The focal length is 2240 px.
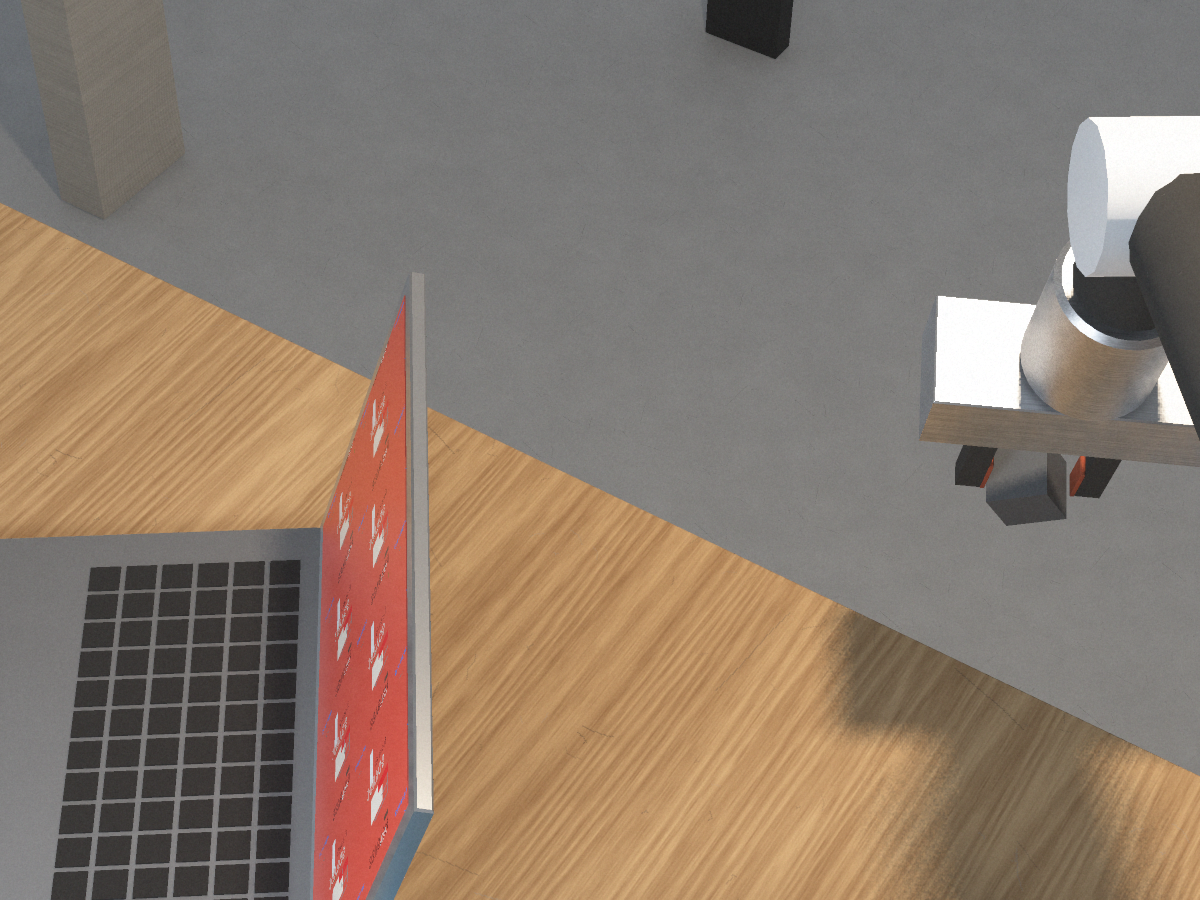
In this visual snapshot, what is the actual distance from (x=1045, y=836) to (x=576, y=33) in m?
2.128

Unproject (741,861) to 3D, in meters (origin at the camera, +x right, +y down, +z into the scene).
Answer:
(0.069, 0.200, 1.088)

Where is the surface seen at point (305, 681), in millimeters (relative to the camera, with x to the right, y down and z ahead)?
(-150, 118, 1144)

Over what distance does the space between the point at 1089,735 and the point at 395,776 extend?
0.405 metres

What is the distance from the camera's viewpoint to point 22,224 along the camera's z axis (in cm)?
140.1

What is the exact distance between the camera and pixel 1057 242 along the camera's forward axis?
279.1 centimetres

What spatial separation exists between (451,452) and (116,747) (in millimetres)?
267

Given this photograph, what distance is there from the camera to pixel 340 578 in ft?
3.687

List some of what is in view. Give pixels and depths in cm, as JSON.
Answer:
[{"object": "cube", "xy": [1027, 487], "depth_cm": 112.9}]

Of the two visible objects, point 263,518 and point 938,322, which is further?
point 263,518

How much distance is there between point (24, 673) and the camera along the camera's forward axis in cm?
114.4

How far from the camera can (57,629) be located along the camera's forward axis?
1164 mm

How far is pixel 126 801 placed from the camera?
3.581ft

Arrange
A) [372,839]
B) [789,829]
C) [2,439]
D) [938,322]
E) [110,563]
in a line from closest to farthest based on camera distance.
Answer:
1. [372,839]
2. [938,322]
3. [789,829]
4. [110,563]
5. [2,439]

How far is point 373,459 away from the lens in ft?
3.581

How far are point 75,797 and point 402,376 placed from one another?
26.3 cm

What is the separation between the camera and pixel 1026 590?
2.400 m

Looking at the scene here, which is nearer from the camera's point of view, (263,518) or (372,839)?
(372,839)
